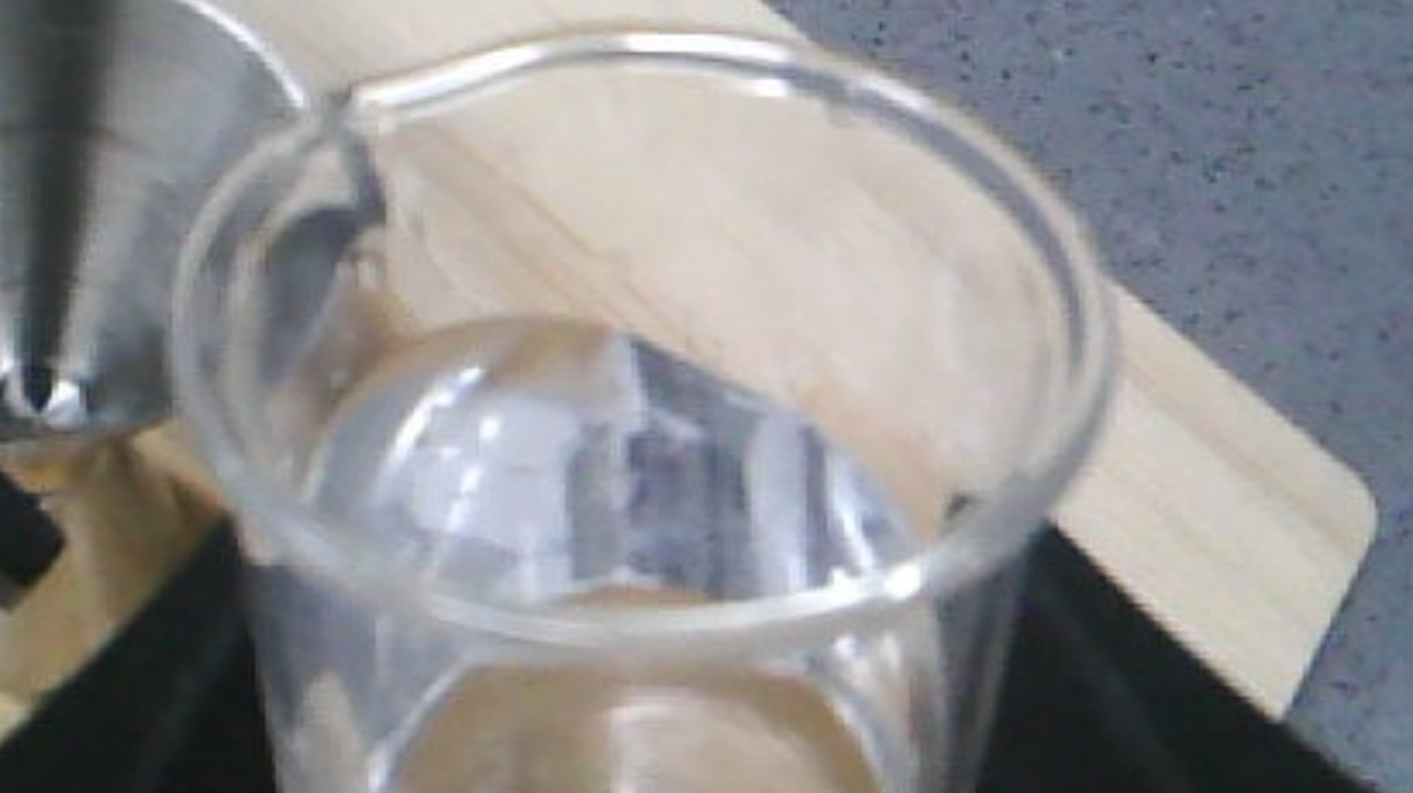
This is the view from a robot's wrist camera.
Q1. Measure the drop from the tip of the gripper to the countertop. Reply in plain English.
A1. I'd estimate 0.182 metres.

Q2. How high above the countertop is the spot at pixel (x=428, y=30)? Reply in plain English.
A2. Its height is 0.017 metres.

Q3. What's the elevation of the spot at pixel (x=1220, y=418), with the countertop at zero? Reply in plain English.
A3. Its height is 0.018 metres.

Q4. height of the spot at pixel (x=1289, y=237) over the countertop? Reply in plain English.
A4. Its height is 0.000 metres.

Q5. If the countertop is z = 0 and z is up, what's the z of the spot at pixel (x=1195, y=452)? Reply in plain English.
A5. Its height is 0.017 metres.

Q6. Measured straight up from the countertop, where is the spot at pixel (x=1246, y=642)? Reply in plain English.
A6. Its height is 0.018 metres.

